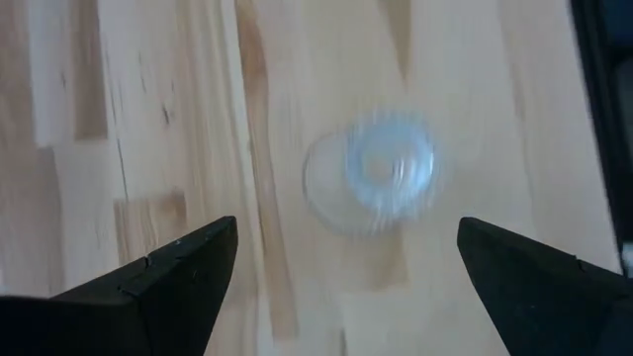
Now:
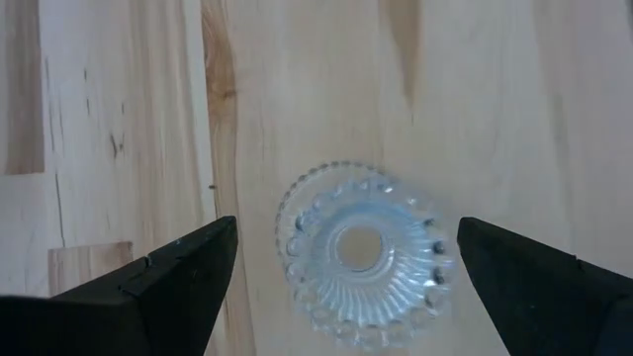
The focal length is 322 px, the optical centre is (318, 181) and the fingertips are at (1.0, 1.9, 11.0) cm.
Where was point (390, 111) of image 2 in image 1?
[389, 83]
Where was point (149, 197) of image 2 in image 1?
[198, 158]
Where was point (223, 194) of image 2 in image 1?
[259, 156]
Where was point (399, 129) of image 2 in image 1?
[396, 97]
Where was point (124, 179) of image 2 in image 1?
[175, 142]
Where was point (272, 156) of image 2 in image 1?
[297, 123]
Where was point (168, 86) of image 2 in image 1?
[210, 67]
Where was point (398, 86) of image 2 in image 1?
[394, 64]
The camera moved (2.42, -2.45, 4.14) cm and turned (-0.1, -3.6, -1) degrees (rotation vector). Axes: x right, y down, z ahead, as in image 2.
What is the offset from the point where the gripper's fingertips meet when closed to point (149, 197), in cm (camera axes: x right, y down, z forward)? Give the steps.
Match in image 1: (198, 158)
Lens distortion: small
Without the rotation = (198, 158) rotated by (0.1, 3.6, 1) degrees = (221, 156)
Shift in x = 221 − 149 = 72 px
Pixels from centre = 221 − 318 = -97 px
Depth = (focal length × move right − pixels from centre × move ahead) ÷ shift = (322 × 2.42 − (-97) × 4.14) ÷ 72 = (779.24 − (-401.58)) ÷ 72 = 1180.82 ÷ 72 = 16.4 cm
Right of the camera = (x − centre x) × depth ÷ focal length = (149 − 318) × 16.4 ÷ 322 = -8.6 cm
Down from the camera = (y − centre y) × depth ÷ focal length = (197 − 181) × 16.4 ÷ 322 = 0.8 cm
From the fingertips = (right, down, depth) − fingertips = (-8.6, 0.8, 16.4) − (1.0, 1.9, 11.0) = (-9.6, -1.1, 5.4) cm
Between the fingers? no
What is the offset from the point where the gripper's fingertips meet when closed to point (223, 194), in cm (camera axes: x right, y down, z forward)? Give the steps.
Match in image 1: (259, 156)
Lens distortion: small
Without the rotation = (259, 156) rotated by (0.1, 3.6, 1) degrees = (280, 155)
Shift in x = 280 − 223 = 57 px
Pixels from centre = 280 − 318 = -38 px
Depth = (focal length × move right − pixels from centre × move ahead) ÷ shift = (322 × 2.42 − (-38) × 4.14) ÷ 57 = (779.24 − (-157.32)) ÷ 57 = 936.56 ÷ 57 = 16.4 cm
Right of the camera = (x − centre x) × depth ÷ focal length = (223 − 318) × 16.4 ÷ 322 = -4.8 cm
Down from the camera = (y − centre y) × depth ÷ focal length = (194 − 181) × 16.4 ÷ 322 = 0.7 cm
From the fingertips = (right, down, depth) − fingertips = (-4.8, 0.7, 16.4) − (1.0, 1.9, 11.0) = (-5.8, -1.2, 5.4) cm
Between the fingers? no
